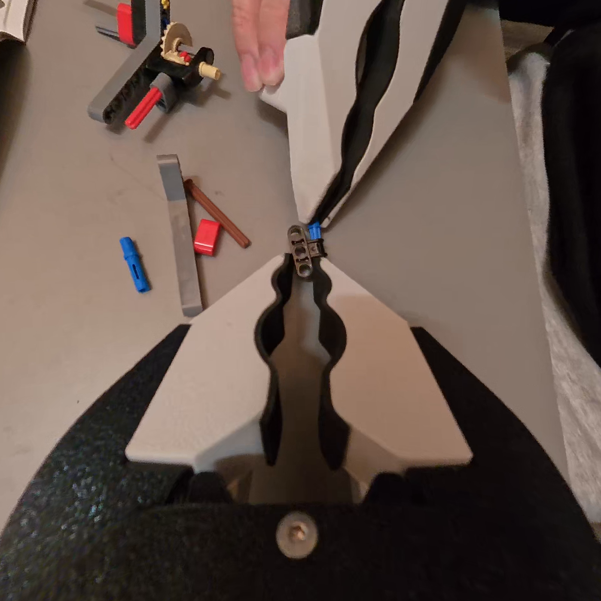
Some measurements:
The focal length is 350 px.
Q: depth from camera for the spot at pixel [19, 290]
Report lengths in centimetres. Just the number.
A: 13.8
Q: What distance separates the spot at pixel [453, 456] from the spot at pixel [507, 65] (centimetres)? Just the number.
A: 36.7
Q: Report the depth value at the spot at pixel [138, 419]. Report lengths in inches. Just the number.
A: 2.8
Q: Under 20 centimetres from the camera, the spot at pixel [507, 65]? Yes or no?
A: no
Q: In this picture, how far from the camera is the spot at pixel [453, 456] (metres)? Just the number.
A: 0.065
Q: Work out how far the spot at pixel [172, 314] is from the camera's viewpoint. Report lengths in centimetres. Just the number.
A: 14.4
